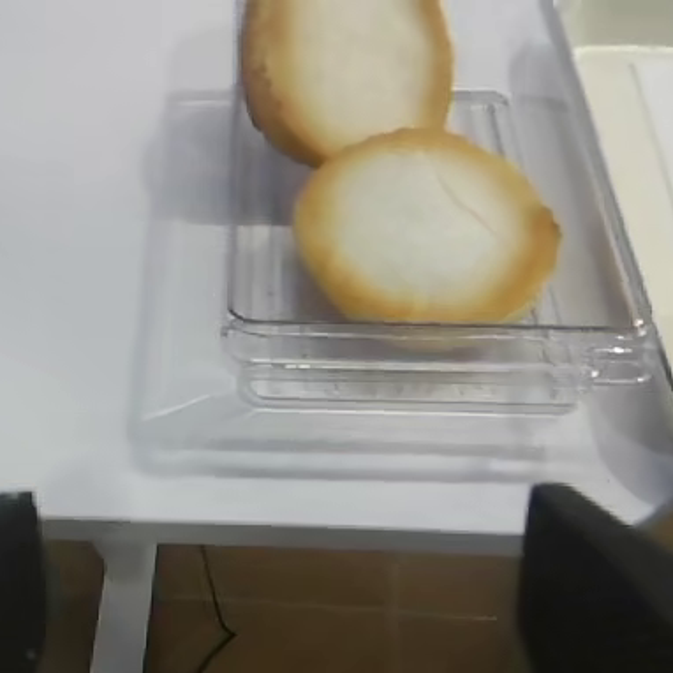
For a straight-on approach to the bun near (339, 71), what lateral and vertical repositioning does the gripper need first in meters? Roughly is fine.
right by 0.03, up by 0.06
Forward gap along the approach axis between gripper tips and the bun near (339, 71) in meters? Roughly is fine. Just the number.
0.26
